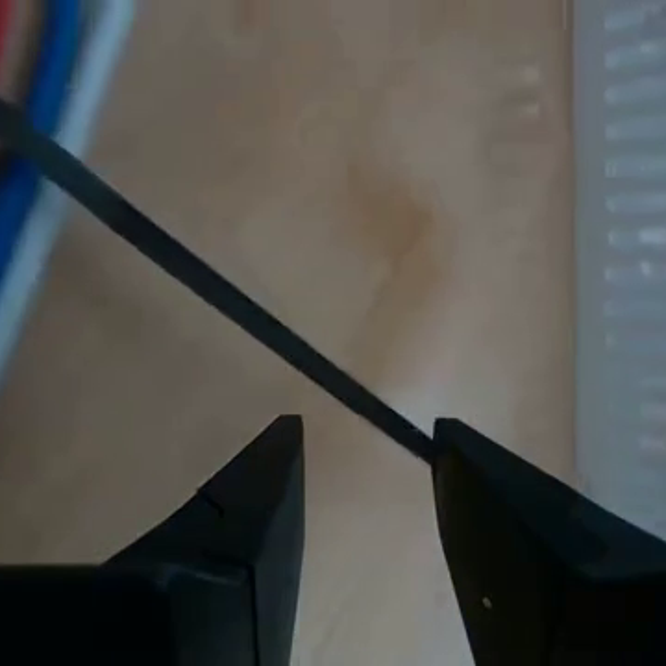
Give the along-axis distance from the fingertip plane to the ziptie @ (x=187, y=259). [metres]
0.015 meters

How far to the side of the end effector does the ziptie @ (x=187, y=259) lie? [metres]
left: 0.033 meters

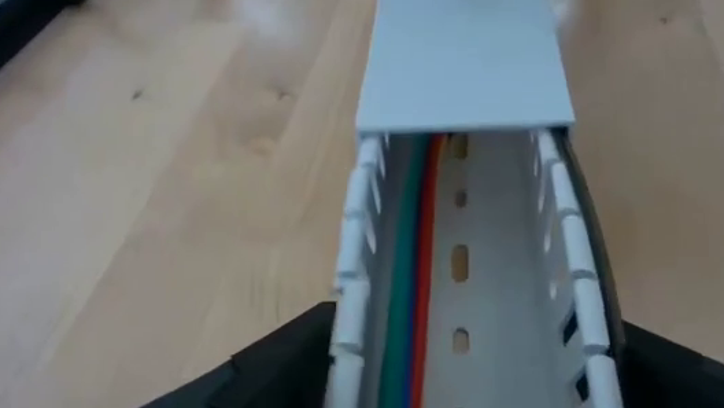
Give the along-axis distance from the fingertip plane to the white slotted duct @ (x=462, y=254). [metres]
0.027 meters

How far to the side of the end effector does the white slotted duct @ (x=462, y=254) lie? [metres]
right: 0.004 meters

